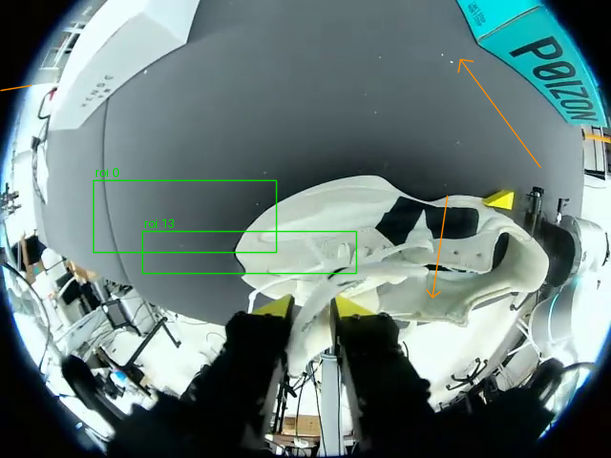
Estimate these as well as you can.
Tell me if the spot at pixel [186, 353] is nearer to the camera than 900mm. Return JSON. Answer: {"estimate": false}
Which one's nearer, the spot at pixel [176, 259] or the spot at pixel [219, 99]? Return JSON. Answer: {"estimate": "spot at pixel [219, 99]"}
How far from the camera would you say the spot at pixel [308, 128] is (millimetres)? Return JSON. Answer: {"estimate_mm": 172}
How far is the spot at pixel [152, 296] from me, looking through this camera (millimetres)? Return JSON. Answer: {"estimate_mm": 255}
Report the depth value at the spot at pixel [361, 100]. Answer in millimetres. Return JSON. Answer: {"estimate_mm": 160}
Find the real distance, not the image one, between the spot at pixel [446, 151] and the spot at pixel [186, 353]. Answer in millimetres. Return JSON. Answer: {"estimate_mm": 2392}
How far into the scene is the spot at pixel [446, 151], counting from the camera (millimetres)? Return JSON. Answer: {"estimate_mm": 166}
